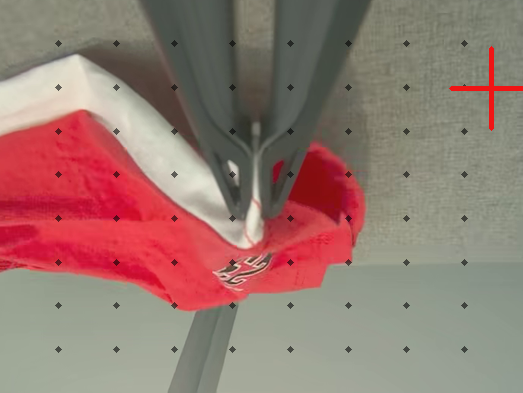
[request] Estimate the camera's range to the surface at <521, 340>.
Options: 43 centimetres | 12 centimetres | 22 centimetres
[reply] 43 centimetres
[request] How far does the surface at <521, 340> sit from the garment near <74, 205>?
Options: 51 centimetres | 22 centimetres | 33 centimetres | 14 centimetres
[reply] 51 centimetres
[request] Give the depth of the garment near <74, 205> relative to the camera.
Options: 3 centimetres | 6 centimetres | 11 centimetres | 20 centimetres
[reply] 20 centimetres
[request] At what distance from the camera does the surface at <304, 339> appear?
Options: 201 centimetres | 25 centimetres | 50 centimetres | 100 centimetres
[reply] 50 centimetres
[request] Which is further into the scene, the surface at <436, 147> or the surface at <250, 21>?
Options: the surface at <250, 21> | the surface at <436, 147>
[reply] the surface at <436, 147>
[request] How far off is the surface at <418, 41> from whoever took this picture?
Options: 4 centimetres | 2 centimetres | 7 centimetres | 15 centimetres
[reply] 15 centimetres
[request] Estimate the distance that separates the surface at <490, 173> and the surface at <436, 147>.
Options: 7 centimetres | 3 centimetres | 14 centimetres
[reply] 3 centimetres
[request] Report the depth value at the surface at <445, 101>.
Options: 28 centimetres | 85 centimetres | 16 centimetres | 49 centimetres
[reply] 16 centimetres
